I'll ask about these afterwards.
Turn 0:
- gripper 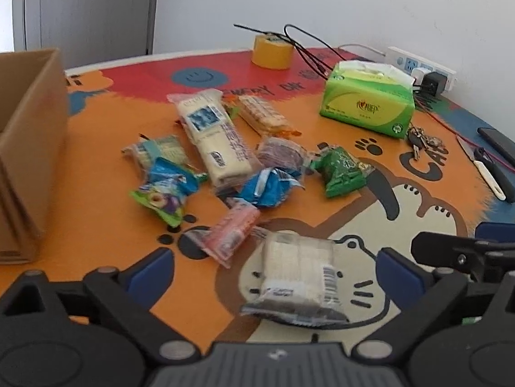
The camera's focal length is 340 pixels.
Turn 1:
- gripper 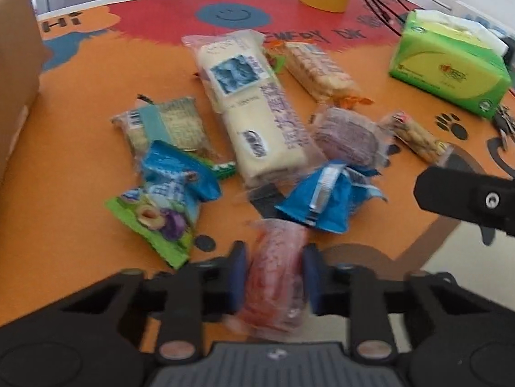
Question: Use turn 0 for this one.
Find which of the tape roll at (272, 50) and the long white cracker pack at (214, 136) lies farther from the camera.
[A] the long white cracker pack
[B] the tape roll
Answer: [B] the tape roll

